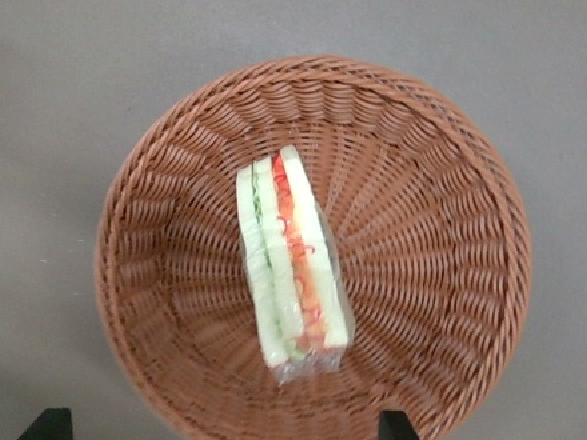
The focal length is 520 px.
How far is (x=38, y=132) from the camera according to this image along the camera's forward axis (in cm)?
38.9

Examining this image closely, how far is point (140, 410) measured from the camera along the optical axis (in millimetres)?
419

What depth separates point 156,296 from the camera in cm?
38.4

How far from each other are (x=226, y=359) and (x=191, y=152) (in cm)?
16.1

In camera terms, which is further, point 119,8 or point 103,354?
point 103,354

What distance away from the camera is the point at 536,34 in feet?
1.25

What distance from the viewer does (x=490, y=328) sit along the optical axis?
13.98 inches

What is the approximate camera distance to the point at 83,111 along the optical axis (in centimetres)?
38.7

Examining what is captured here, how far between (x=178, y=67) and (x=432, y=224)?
0.22 m

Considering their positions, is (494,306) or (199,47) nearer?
(494,306)

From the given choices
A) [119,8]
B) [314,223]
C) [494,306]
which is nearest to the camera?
[314,223]

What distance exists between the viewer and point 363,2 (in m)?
0.38

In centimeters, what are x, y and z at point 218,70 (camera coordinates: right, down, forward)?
(-5.6, -10.9, 38.3)

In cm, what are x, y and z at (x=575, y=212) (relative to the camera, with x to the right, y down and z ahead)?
(21.0, -0.5, 39.6)

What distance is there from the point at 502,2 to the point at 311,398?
1.051ft

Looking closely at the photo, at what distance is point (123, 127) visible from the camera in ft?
1.27

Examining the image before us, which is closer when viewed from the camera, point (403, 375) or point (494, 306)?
point (494, 306)

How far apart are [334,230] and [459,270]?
0.10m

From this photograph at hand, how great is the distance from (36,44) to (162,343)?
241mm

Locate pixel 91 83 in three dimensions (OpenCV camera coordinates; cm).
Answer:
(-15.1, -10.2, 38.4)

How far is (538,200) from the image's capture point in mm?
395

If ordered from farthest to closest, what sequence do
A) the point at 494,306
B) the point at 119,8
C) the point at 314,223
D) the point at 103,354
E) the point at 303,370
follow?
1. the point at 103,354
2. the point at 119,8
3. the point at 494,306
4. the point at 314,223
5. the point at 303,370

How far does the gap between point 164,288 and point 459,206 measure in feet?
0.73
